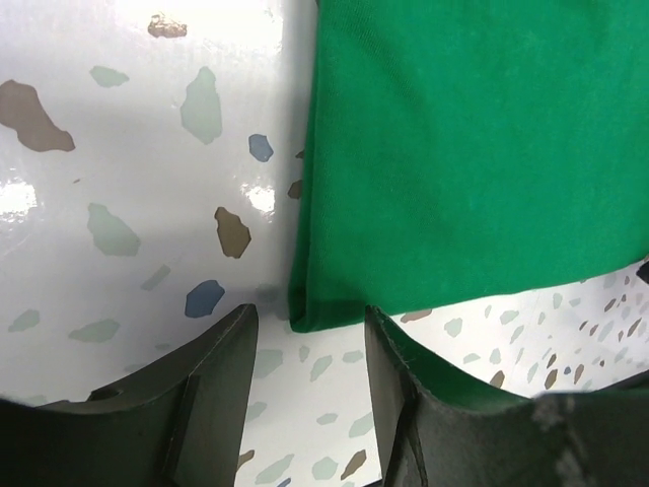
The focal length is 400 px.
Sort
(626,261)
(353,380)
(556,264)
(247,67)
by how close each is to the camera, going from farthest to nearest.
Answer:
(626,261) > (556,264) > (353,380) > (247,67)

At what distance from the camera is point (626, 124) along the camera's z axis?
0.22 meters

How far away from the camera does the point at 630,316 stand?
1.087 ft

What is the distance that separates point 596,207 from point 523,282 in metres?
0.07

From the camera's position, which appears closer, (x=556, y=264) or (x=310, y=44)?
(x=310, y=44)

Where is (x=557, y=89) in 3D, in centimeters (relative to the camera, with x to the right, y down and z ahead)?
(10.5, -7.3, 18.2)

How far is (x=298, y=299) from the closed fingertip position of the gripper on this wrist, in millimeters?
10

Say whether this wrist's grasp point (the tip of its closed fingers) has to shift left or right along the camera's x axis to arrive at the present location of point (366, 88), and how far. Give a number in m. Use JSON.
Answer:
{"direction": "right", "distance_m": 0.020}

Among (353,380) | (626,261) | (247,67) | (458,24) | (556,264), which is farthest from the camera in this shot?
(626,261)

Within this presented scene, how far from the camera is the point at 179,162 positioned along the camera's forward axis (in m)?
0.12

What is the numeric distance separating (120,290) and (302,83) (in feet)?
0.29

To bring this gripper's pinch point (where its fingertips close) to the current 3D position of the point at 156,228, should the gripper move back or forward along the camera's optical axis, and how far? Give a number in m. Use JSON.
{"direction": "back", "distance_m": 0.024}

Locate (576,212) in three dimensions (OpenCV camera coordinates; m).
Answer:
(0.138, -0.019, 0.221)

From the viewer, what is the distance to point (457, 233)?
0.18 metres

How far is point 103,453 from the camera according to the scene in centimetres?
5.0

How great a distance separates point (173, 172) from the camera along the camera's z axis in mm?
121

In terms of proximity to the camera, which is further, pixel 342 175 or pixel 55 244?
pixel 342 175

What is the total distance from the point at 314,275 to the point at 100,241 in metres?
0.07

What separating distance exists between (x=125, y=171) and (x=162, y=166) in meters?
0.01

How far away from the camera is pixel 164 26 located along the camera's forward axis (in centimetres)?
10.6

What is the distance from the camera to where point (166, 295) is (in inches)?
5.25

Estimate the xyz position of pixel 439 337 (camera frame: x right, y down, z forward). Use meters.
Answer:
(0.059, 0.049, 0.214)

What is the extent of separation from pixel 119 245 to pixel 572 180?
217mm

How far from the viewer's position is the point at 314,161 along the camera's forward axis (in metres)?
0.13

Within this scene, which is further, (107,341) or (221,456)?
(107,341)

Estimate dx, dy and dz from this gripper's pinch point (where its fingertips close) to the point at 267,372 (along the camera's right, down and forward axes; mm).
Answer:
(-19, 29, 18)
